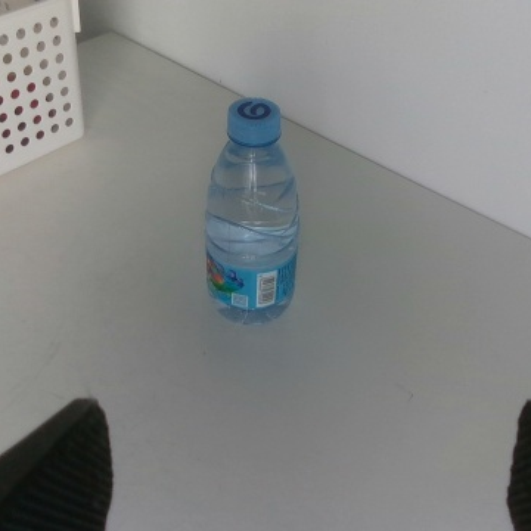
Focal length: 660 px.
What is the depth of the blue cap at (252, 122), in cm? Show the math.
Physical span ≈ 3.1 cm
Edge pixels: (227, 122), (279, 122)
Span in pixels = 279 − 227 = 52 px
Depth = focal length × physical span ÷ span in pixels = 660 × 3.1 ÷ 52 = 39.3 cm
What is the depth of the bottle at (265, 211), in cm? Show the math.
Physical span ≈ 5.9 cm
Edge pixels: (207, 211), (297, 211)
Span in pixels = 297 − 207 = 90 px
Depth = focal length × physical span ÷ span in pixels = 660 × 5.9 ÷ 90 = 43.3 cm
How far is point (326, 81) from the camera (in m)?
0.632
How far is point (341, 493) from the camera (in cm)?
40.1
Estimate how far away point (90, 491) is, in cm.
10.8
